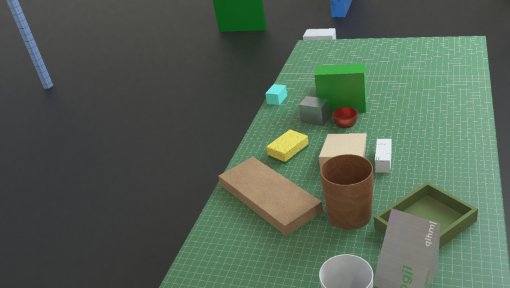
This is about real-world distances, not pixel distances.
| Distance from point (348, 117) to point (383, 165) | 234 mm |
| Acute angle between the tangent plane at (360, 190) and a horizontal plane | 89 degrees |
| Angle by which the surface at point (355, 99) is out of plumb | 0 degrees |
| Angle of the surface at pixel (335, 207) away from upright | 4 degrees |
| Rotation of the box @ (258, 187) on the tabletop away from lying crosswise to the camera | 53 degrees |
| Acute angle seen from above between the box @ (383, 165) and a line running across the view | 76 degrees |
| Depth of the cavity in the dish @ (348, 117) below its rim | 21 mm |
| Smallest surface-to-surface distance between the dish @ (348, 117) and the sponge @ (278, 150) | 96 mm |
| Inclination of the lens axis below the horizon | 33 degrees |
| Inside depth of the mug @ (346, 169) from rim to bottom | 106 mm |
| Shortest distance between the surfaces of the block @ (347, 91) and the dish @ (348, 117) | 16 mm |
